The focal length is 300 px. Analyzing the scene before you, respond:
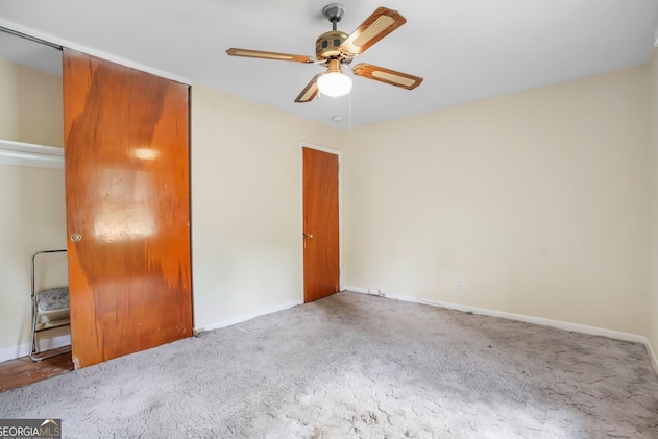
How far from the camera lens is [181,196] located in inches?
118

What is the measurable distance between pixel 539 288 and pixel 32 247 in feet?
16.3

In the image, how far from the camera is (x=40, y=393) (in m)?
2.04

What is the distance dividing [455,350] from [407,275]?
1.58 meters

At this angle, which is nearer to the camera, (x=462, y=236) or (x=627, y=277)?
(x=627, y=277)

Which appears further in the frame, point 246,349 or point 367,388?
point 246,349

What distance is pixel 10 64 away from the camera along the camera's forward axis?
2.54 m

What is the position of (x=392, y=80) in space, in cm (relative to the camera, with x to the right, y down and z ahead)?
(47, -104, 223)

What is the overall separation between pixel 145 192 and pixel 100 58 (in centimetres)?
114

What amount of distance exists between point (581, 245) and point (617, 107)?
4.41 ft

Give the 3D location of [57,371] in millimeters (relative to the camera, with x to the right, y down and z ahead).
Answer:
(-2125, 1193, 2348)

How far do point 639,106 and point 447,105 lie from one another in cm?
174

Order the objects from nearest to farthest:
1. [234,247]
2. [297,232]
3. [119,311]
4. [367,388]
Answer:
[367,388] < [119,311] < [234,247] < [297,232]

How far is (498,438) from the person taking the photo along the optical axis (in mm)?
1614

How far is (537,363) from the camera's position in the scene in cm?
242

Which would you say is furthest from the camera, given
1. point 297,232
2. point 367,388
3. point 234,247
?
point 297,232

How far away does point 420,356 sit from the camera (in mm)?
2584

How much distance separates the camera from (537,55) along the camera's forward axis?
2577mm

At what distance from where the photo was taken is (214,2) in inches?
75.4

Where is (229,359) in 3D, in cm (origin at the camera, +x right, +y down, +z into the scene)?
(-84, 118, 254)

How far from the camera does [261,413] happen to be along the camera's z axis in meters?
1.83

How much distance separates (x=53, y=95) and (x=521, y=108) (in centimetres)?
472
